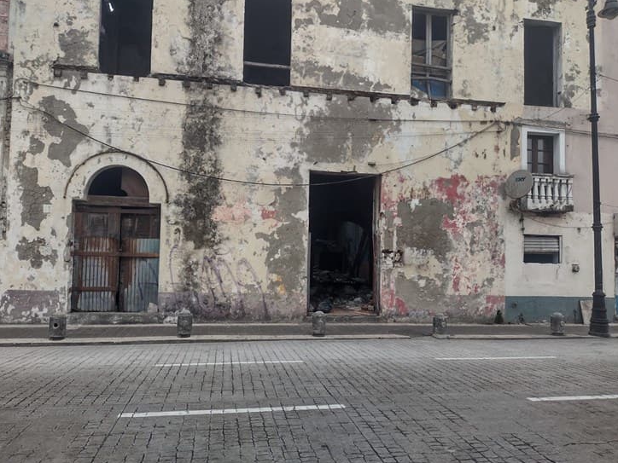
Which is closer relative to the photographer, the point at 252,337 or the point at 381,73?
the point at 252,337

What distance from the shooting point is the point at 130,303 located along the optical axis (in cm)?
1426

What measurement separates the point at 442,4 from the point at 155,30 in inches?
386

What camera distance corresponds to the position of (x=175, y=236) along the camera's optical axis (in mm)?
14236

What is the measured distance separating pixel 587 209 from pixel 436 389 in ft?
45.1

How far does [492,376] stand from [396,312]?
7.89m

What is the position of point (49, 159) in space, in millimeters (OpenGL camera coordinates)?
(-7536, 2110, -13670)

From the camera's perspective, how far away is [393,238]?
51.8 ft

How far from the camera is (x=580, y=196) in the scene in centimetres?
1719

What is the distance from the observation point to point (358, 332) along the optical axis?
13.2 meters

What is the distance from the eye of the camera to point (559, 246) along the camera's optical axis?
55.7ft

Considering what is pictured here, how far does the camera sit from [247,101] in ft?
48.8

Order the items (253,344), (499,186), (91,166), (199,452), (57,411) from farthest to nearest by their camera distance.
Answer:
(499,186) → (91,166) → (253,344) → (57,411) → (199,452)

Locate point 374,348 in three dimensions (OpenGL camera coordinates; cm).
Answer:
(150, -270, -1086)

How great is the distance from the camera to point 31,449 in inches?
174

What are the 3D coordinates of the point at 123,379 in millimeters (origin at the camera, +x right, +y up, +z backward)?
(-2879, -2290, -7273)

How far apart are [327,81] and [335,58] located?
2.73 feet

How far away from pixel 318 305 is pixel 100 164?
825 cm

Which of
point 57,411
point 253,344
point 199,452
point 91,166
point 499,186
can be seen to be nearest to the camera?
point 199,452

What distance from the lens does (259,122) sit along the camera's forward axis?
1493cm

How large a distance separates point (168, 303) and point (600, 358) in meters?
11.2

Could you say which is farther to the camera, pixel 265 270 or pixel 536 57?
pixel 536 57
